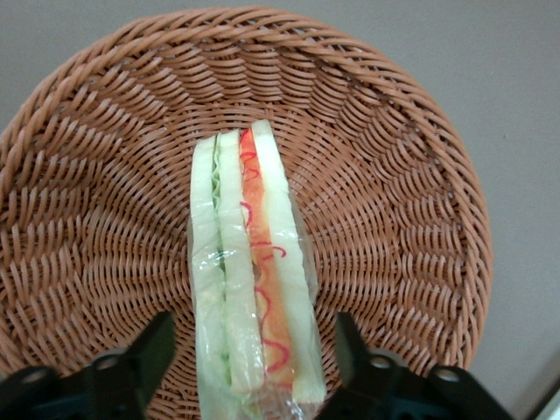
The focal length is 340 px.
Find the distance between the sandwich at pixel (249,297) and the camera. Answer in cm.

13.7 cm

Please determine how far apart the sandwich at pixel (249,297) and the point at (336,132) are. Answer in cm.

13.2 cm

In terms of distance to the camera, which is greater: the point at (492,339) or the point at (271,168)?

The point at (492,339)

nearer the camera? the point at (253,369) or the point at (336,132)

The point at (253,369)

Would the point at (6,140) be farther from the viewpoint than the point at (354,372)?

Yes

